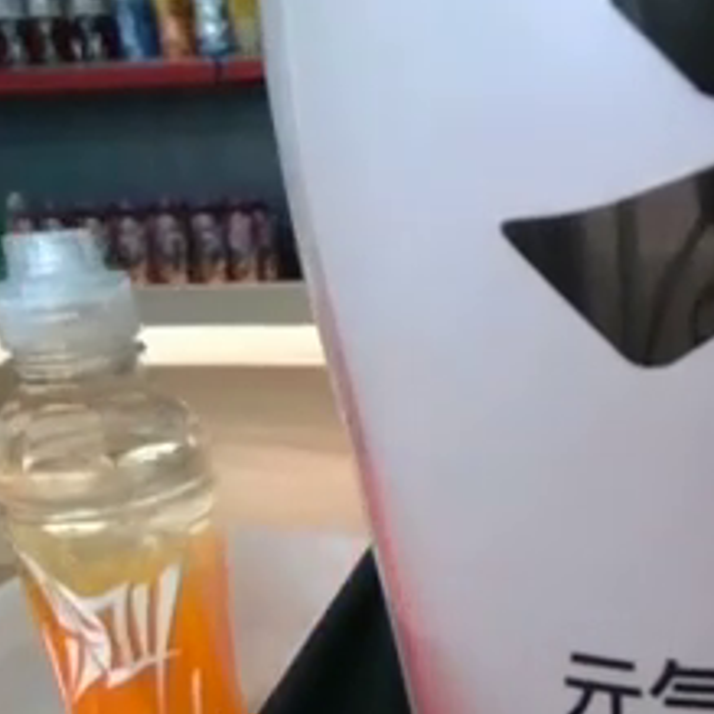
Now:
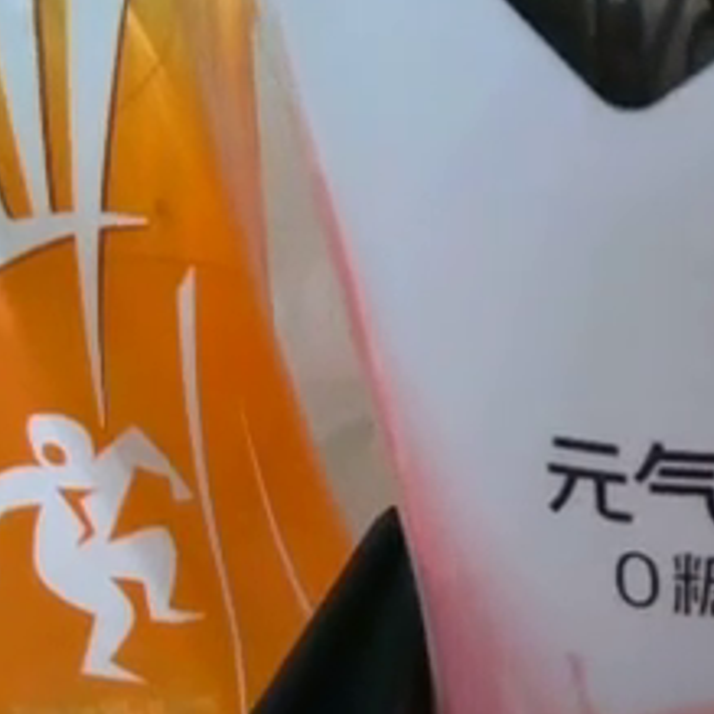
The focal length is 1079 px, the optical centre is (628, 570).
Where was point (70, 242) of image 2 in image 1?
[154, 664]
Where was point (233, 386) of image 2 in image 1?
[214, 707]
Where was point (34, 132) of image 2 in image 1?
[144, 631]
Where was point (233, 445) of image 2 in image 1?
out of view
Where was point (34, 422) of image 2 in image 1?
out of view
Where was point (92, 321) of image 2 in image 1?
[161, 690]
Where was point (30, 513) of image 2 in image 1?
out of view
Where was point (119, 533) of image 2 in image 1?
out of view
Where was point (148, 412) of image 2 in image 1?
out of view
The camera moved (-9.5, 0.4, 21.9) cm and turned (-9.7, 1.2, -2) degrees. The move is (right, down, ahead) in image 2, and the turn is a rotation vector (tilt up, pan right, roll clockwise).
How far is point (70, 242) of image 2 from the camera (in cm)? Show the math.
Match in image 1: (154, 664)
Lens distortion: small
Corrected for the turn = (154, 664) rotated by (9.7, -1.2, 2) degrees = (126, 464)
Parallax in y = 464 - 242 = 222 px
Pixels from centre = 464 - 570 = -106 px
Depth = (focal length · move down - pixels from centre · move ahead) / parallax = (1079 · 0.4 - (-106) · 21.9) / 222 = (431.6 - (-2321.4)) / 222 = 2753 / 222 = 12.4 cm
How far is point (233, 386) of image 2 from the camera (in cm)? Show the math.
Match in image 1: (214, 707)
Lens distortion: small
Corrected for the turn = (214, 707) rotated by (9.7, -1.2, 2) degrees = (189, 509)
Parallax in y = 509 - 386 = 123 px
Pixels from centre = 509 - 570 = -61 px
Depth = (focal length · move down - pixels from centre · move ahead) / parallax = (1079 · 0.4 - (-61) · 21.9) / 123 = (431.6 - (-1335.9)) / 123 = 1767.5 / 123 = 14.4 cm
